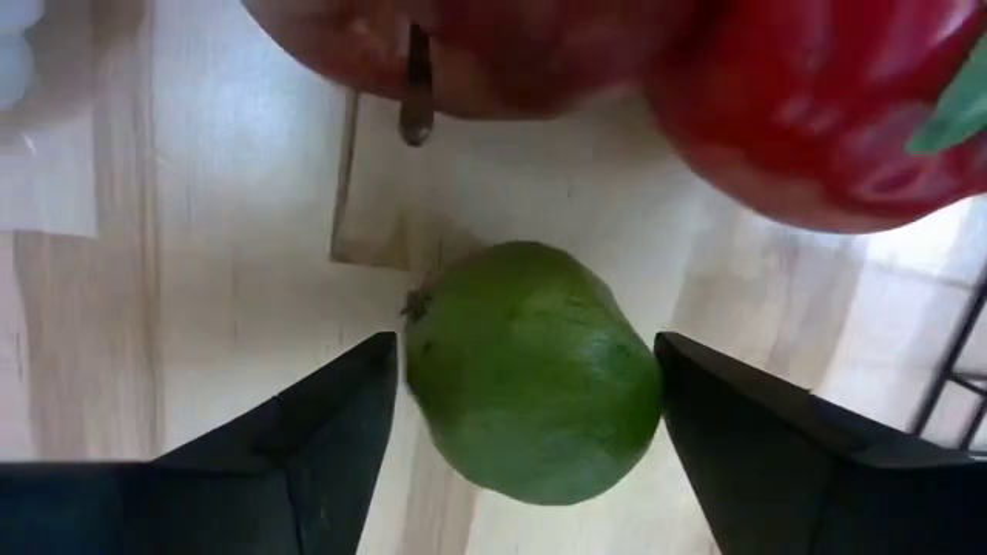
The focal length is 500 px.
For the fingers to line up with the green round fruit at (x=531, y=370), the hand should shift 4 millimeters to the left.
